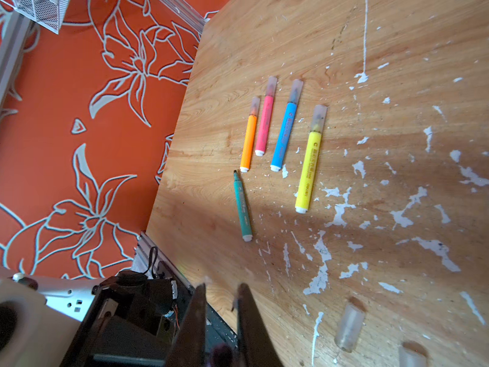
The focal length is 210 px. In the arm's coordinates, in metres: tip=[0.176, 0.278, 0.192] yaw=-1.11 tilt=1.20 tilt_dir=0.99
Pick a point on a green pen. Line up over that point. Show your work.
Green pen: pixel (242, 206)
Going straight down, the gripper lands at: (369, 290)
Gap right in the image ≈ -0.145 m
Gap up in the image ≈ 0.115 m
Image right, in the arm's axes = (cos(yaw), sin(yaw)) = (cos(-1.11), sin(-1.11)) = (0.445, -0.896)
Image up, in the arm's axes = (-sin(yaw), cos(yaw)) = (0.896, 0.445)
Move = gap right × image right + gap up × image up = -0.145 × (0.445, -0.896) + 0.115 × (0.896, 0.445) = (0.039, 0.181) m
Target = tip + move = (0.176, 0.278) + (0.039, 0.181) = (0.215, 0.459) m
Distance to move = √(0.039² + 0.181²) = 0.185 m
Lined up before moving (within 0.02 m)? 0.185 ≥ 0.02, so no
